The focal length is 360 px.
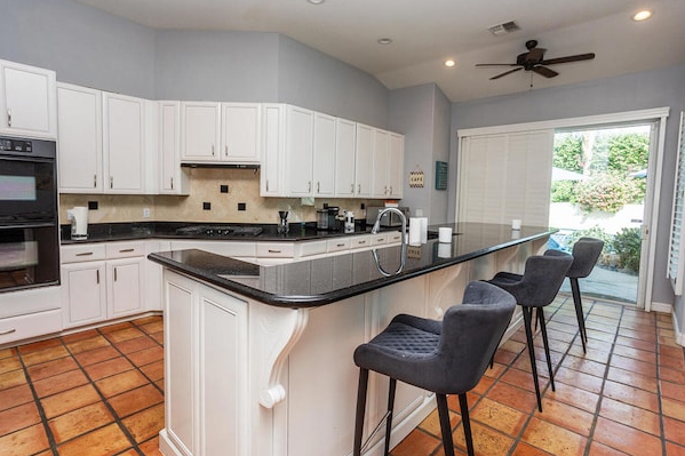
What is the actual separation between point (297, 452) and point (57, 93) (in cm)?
353

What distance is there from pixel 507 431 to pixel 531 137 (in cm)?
411

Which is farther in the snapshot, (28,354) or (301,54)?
(301,54)

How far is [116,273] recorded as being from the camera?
3.35 m

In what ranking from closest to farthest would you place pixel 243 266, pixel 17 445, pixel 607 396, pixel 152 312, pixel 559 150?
1. pixel 243 266
2. pixel 17 445
3. pixel 607 396
4. pixel 152 312
5. pixel 559 150

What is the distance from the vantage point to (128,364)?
106 inches

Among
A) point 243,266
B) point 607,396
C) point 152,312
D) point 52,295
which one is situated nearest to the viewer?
point 243,266

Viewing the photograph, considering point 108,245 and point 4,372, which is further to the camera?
point 108,245

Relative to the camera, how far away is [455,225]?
3.80 m

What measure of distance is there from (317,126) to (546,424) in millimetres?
3492

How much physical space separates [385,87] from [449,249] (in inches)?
162

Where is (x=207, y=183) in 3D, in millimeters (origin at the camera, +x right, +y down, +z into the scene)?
(-1574, -522, 4165)

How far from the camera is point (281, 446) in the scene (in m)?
1.31

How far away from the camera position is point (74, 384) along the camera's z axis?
2.40m

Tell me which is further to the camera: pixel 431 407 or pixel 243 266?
pixel 431 407

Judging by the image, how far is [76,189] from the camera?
3.30 metres

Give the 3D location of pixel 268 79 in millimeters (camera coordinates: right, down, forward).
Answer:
(-826, -1654, 3951)

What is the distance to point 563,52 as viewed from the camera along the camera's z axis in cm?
406

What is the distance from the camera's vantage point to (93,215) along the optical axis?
12.1 feet

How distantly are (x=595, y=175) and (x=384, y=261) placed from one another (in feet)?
14.6

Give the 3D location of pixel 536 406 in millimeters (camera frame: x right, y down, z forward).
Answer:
(1214, 1113, 2257)

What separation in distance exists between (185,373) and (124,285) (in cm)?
231

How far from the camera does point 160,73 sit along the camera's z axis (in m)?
3.92
